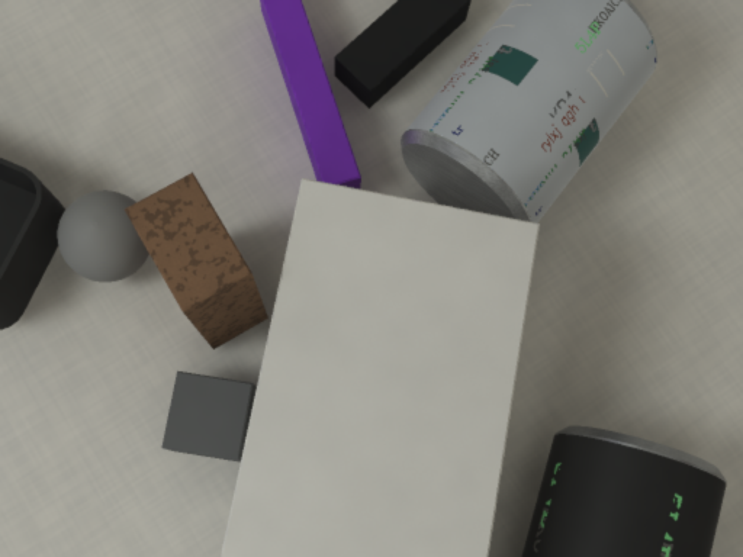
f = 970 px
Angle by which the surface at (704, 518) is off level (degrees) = 40
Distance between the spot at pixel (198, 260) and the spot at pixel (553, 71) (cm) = 17.5
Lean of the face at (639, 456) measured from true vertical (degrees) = 75
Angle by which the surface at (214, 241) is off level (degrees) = 0
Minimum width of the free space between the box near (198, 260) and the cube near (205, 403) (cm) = 1.6
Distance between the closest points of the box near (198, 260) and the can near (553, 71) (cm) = 9.1
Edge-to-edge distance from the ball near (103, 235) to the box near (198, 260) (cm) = 0.6
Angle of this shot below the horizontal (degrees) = 77
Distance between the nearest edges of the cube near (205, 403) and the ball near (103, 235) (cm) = 5.3
